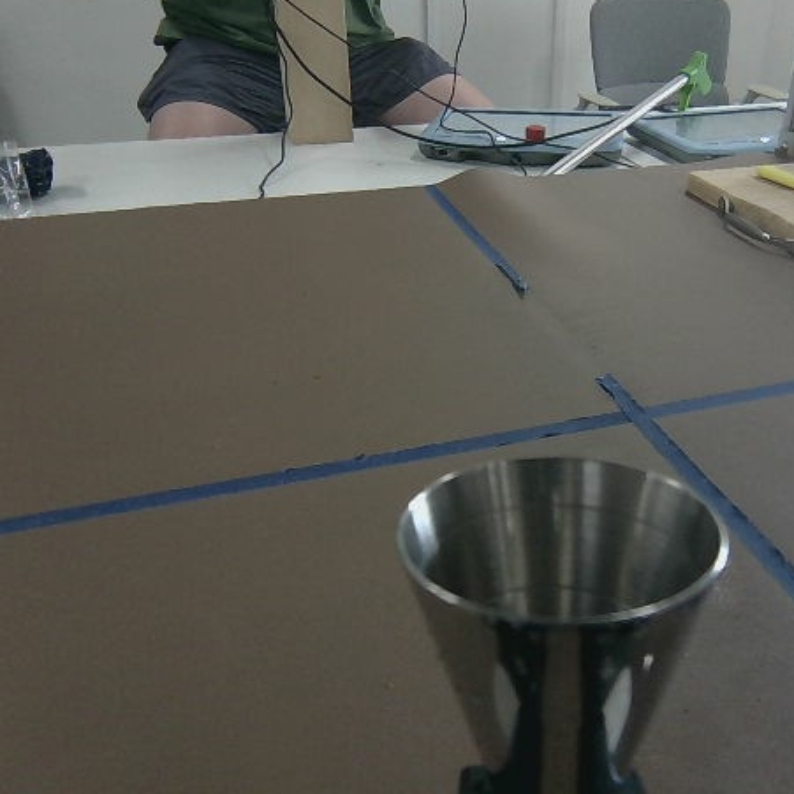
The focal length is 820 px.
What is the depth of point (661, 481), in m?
0.169
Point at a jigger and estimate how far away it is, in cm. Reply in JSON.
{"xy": [560, 573], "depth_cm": 17.6}
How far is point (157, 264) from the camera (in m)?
0.560
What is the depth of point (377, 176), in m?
1.109
